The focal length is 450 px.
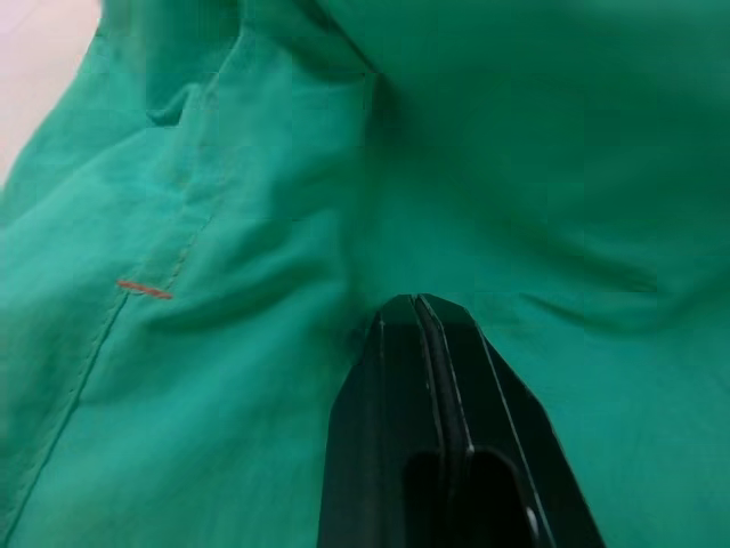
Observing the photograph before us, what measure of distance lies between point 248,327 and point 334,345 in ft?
0.051

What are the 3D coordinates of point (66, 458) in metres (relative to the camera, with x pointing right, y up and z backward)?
(-0.043, -0.027, -0.064)

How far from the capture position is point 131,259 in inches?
3.02

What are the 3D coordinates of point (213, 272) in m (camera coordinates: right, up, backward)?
(-0.025, 0.000, -0.075)

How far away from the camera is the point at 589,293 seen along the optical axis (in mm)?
92

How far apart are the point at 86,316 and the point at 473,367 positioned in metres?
0.062

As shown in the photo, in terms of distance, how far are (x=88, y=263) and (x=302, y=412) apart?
45 mm

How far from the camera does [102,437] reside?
0.065m

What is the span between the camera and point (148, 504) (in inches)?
2.43

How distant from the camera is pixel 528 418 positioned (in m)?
0.063

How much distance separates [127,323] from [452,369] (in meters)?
0.050

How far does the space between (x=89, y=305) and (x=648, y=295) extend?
10.3 cm

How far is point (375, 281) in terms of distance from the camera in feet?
0.293

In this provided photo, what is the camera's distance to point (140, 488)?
0.062 metres

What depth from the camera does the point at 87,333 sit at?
0.234 feet

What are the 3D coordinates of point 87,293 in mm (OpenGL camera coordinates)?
(-46, -3, -74)

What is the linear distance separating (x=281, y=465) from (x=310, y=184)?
0.162 ft

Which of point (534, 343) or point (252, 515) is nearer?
point (252, 515)

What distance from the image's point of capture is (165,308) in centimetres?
7.1
